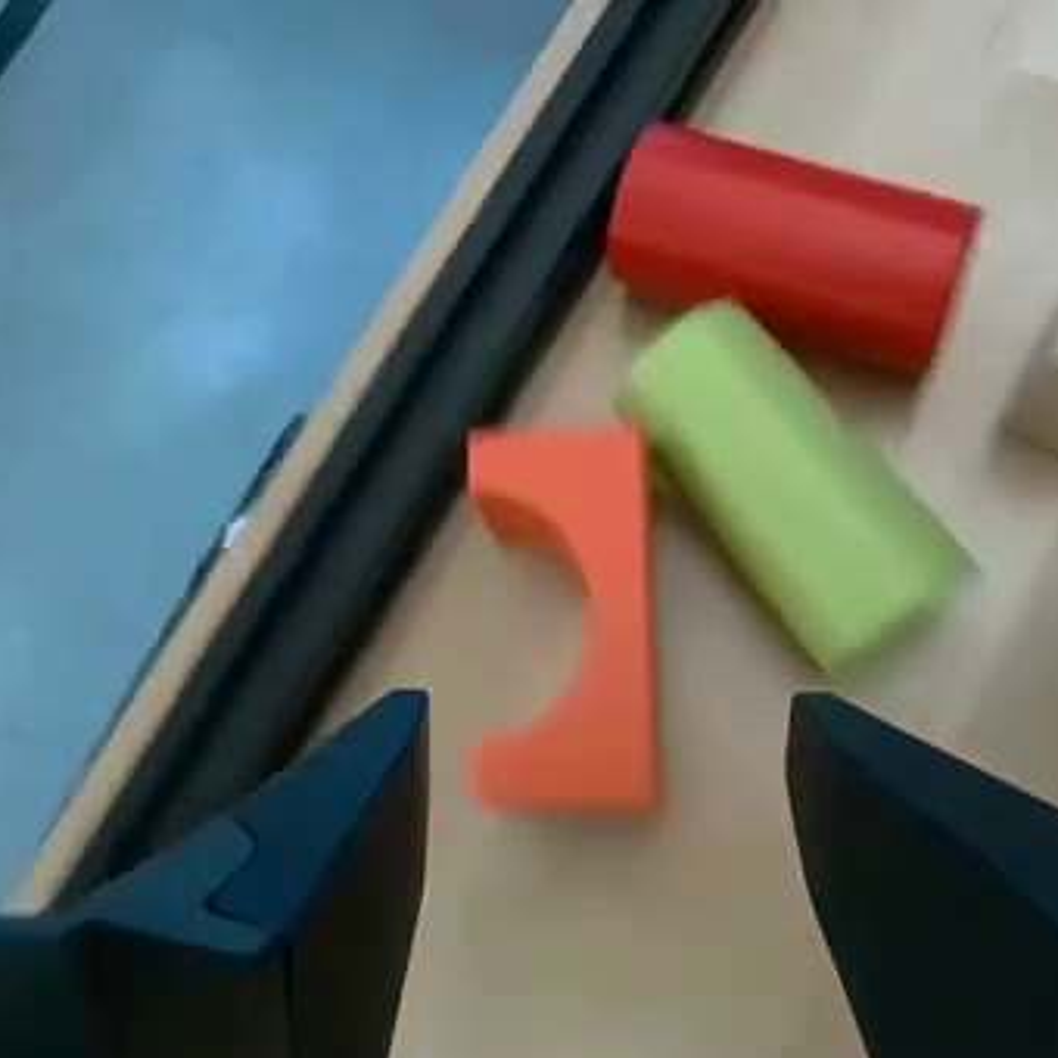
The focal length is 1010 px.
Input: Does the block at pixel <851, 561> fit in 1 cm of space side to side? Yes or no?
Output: No
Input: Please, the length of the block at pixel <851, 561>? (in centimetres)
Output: About 5.9 cm
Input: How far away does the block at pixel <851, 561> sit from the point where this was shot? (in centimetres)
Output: About 14.9 cm
